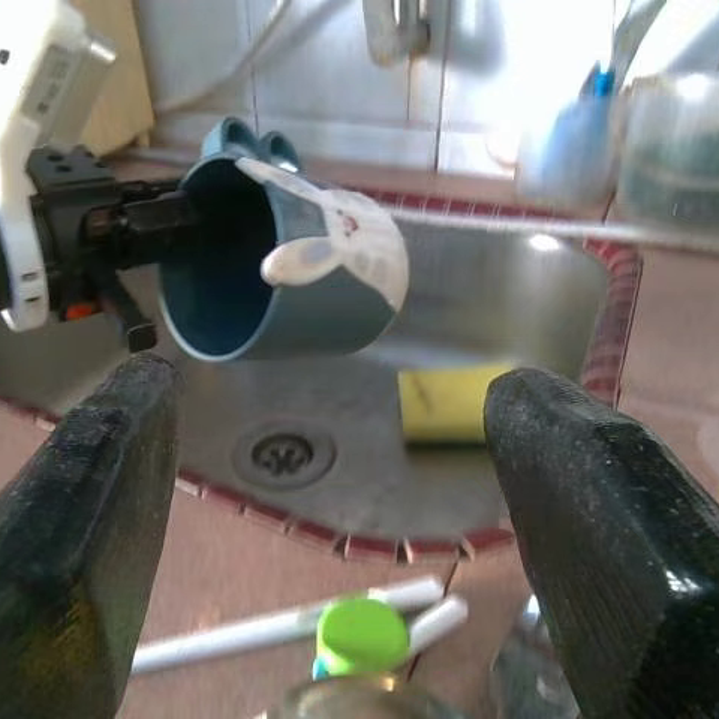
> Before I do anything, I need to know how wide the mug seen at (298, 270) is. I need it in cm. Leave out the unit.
9.7
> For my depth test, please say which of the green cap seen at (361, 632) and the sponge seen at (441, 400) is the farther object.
sponge
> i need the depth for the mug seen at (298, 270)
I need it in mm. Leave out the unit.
226
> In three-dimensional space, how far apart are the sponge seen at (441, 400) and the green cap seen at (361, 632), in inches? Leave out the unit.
13.0
